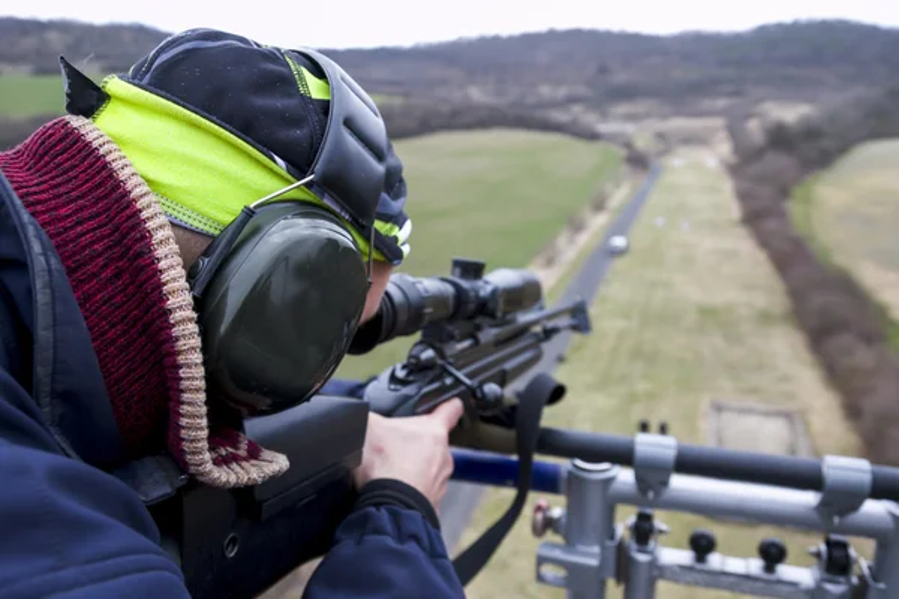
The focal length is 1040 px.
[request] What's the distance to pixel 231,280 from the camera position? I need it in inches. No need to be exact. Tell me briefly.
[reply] The distance between the lens and pixel 231,280 is 25 inches.
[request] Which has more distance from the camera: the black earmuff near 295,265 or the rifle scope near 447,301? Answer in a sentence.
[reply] Between the rifle scope near 447,301 and the black earmuff near 295,265, the one lying at greater depth is the rifle scope.
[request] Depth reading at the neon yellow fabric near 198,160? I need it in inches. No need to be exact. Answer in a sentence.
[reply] Judging by eye, the neon yellow fabric near 198,160 is 25 inches from the camera.
